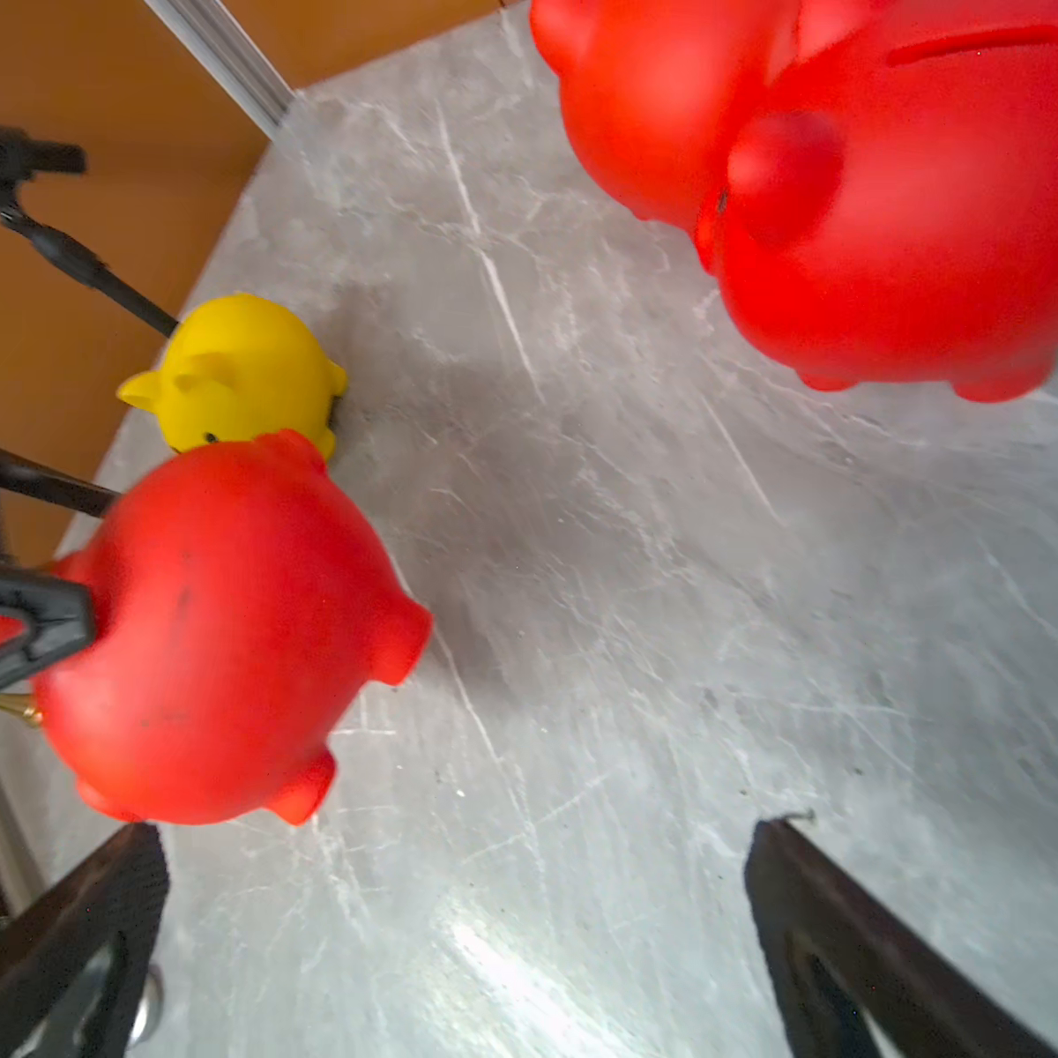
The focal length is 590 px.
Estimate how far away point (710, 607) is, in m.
0.229
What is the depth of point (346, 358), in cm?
43.0
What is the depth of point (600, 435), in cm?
28.5
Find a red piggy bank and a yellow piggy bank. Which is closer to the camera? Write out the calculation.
Red piggy bank: pixel (253, 607), depth ≈ 16.2 cm
Yellow piggy bank: pixel (247, 376), depth ≈ 34.8 cm
Compare the depths: 16.2 < 34.8
Closer: red piggy bank
